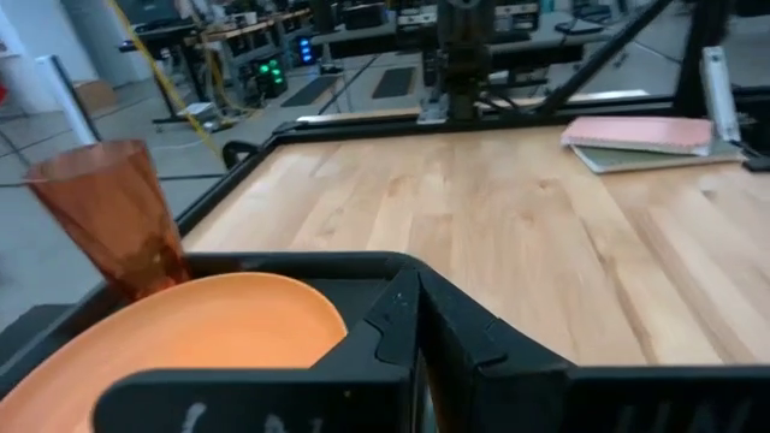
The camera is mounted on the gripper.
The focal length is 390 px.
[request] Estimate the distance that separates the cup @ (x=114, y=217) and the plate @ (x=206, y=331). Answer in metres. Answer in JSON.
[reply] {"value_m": 0.128}
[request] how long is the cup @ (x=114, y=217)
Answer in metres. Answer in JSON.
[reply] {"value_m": 0.147}
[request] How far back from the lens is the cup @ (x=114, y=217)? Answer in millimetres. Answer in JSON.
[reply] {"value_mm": 327}
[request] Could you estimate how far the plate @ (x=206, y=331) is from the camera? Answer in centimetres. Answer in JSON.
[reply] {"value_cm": 36.3}
